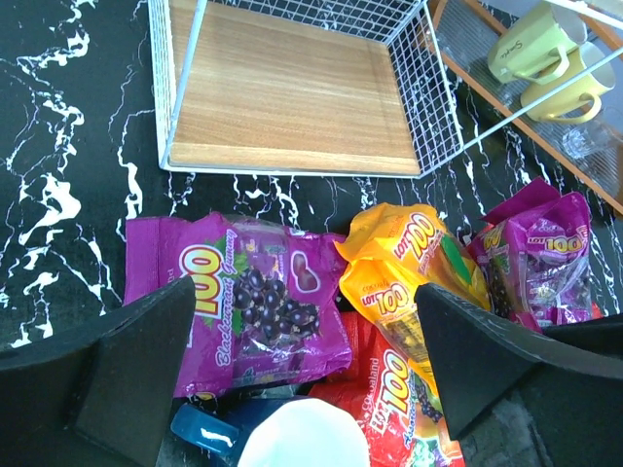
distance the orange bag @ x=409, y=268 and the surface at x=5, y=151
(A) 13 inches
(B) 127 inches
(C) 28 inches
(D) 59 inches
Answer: A
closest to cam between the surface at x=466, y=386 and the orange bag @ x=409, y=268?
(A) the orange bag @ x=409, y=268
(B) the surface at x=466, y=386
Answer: B
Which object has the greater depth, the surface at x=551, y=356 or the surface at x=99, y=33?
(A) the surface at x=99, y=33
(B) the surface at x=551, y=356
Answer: A
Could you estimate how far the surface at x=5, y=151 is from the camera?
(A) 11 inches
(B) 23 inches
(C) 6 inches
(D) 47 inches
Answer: A
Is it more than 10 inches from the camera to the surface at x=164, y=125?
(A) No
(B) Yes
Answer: B
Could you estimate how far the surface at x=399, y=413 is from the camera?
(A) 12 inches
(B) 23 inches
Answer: A
